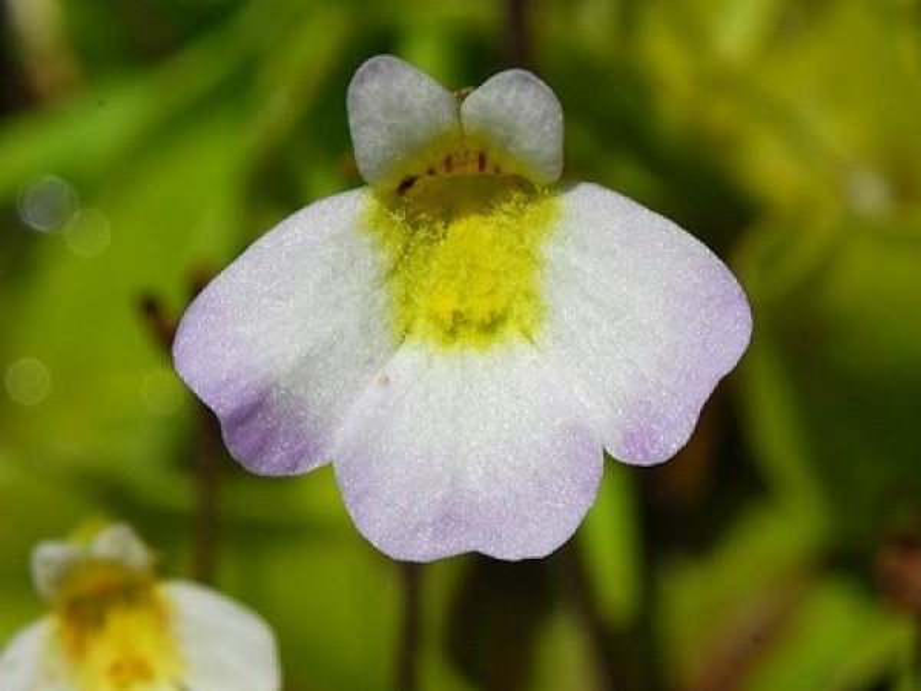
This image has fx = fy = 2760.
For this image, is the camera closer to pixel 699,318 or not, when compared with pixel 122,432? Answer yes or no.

Yes.

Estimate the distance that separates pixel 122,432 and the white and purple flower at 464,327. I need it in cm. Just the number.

3.2

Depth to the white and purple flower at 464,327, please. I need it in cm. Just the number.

7.5

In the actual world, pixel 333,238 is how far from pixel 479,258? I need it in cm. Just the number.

0.5

